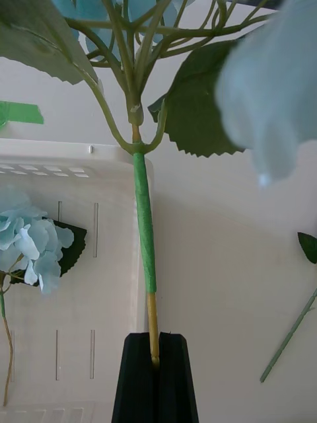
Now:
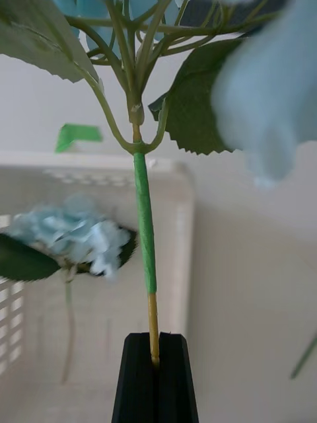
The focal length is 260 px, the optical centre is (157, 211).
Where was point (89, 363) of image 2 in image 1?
[34, 382]
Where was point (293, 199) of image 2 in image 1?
[262, 191]
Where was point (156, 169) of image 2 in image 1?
[95, 157]
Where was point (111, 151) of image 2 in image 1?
[54, 136]
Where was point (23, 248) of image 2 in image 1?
out of view
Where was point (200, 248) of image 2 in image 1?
[160, 247]
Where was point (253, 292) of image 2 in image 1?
[219, 293]
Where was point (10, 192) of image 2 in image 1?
out of view
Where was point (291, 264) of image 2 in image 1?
[259, 262]
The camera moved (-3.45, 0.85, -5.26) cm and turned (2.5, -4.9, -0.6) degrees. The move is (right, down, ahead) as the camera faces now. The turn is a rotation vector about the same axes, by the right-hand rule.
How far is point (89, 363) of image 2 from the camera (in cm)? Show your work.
In image 1: (34, 382)
Lens distortion: small
With the camera's turn undone = (34, 382) rotated by (-2.5, 4.9, 0.6) degrees = (55, 391)
Parallax in x = 55 − 89 = -34 px
Pixels from centre = 55 − 157 = -102 px
Depth = (focal length × move right − pixels from centre × move ahead) / parallax = (260 × (-3.45) − (-102) × (-5.26)) / (-34) = (-897 − 536.52) / (-34) = -1433.52 / (-34) = 42.2 cm
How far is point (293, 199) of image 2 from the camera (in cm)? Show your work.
In image 1: (262, 191)
Lens distortion: small
With the camera's turn undone = (262, 191) rotated by (-2.5, 4.9, 0.6) degrees = (289, 203)
Parallax in x = 289 − 293 = -4 px, too small to triangulate
Estimated depth ≈ 42.9 cm
